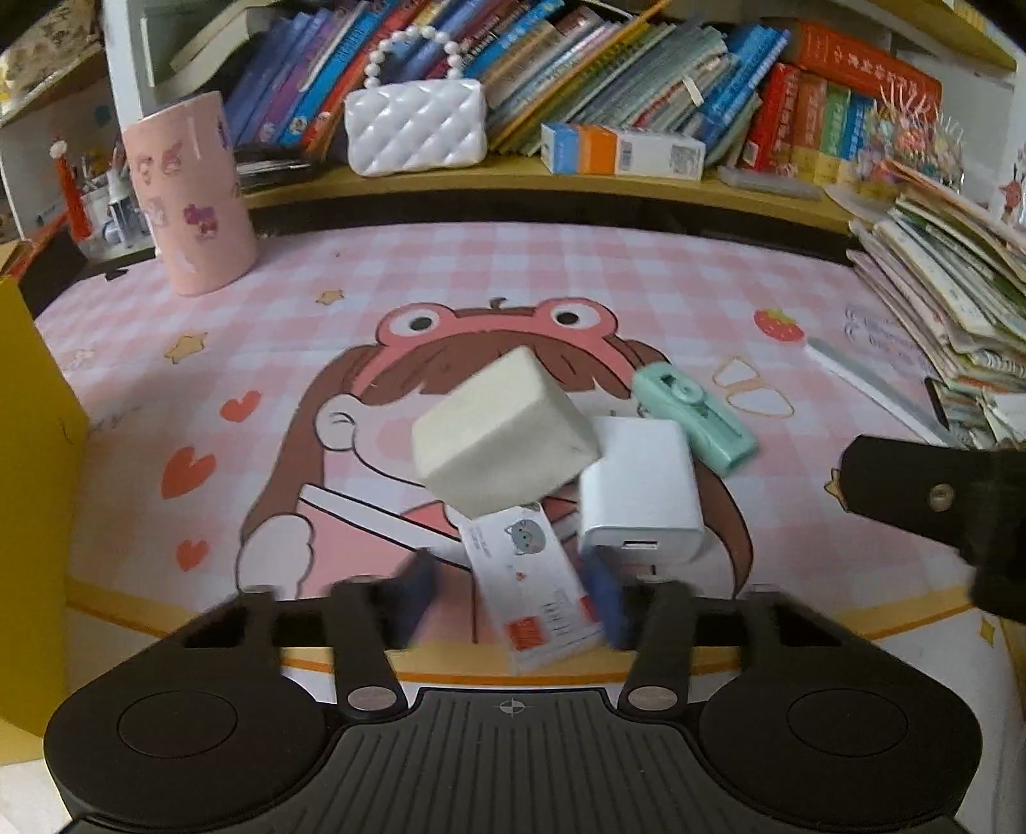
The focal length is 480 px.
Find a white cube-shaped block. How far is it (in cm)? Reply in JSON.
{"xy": [507, 438], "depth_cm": 15.4}
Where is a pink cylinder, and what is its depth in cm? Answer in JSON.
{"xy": [179, 149], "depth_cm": 24.0}
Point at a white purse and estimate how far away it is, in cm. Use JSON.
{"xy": [411, 126], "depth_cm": 34.9}
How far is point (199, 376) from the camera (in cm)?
25.1
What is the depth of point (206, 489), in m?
0.19
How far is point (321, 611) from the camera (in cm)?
8.5
